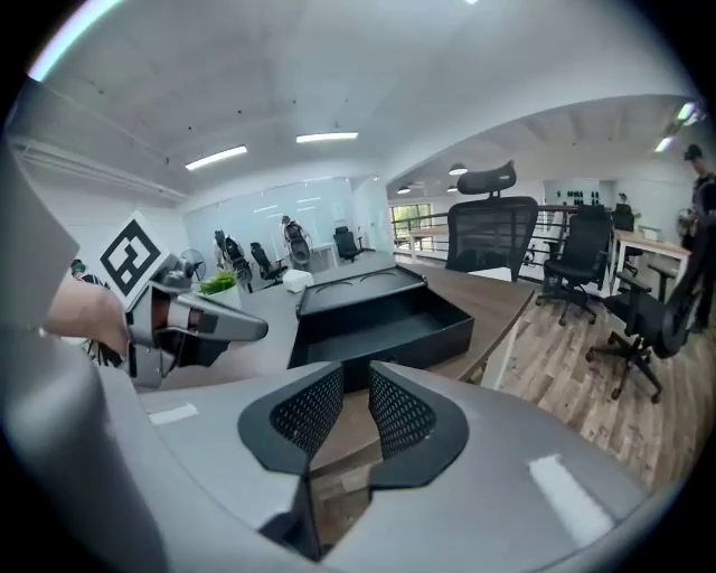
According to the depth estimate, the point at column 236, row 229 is 3.31 metres from the camera.
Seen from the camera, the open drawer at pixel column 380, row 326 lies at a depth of 0.31 metres.
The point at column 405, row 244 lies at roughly 4.58 metres from the camera.
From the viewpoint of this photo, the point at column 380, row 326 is 0.31 metres away.
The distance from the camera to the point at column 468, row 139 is 1.85 metres.
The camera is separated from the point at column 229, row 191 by 3.06 metres.
